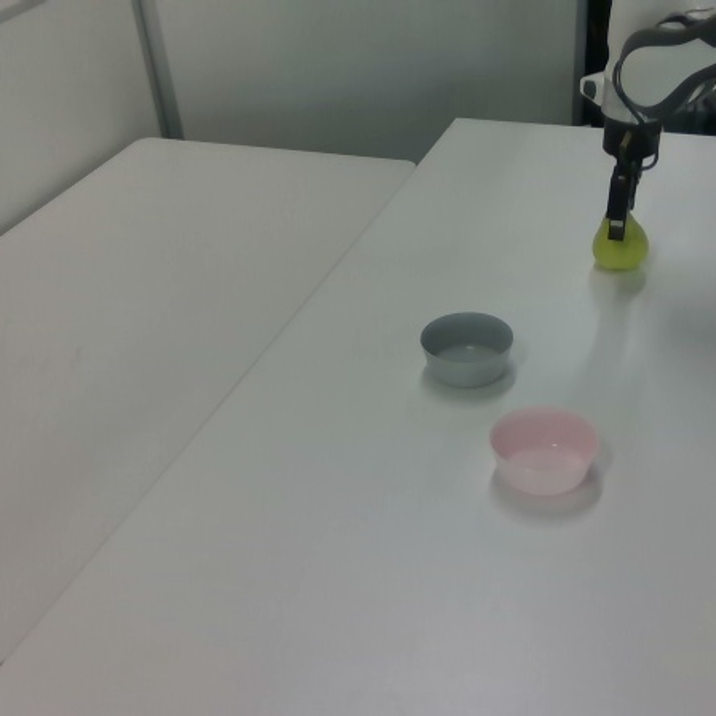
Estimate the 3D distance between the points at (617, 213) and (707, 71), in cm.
27.6
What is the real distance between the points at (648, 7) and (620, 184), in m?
0.22
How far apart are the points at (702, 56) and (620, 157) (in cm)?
24.8
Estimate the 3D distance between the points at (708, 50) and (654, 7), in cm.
15.0
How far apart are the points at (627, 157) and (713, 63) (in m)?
0.25
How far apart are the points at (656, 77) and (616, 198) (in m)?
0.23
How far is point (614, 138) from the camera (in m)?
1.28
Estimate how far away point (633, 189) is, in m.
1.32
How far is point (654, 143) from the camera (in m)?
1.29
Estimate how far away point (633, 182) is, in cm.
132.1
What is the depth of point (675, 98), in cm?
109.9
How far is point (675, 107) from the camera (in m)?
1.11
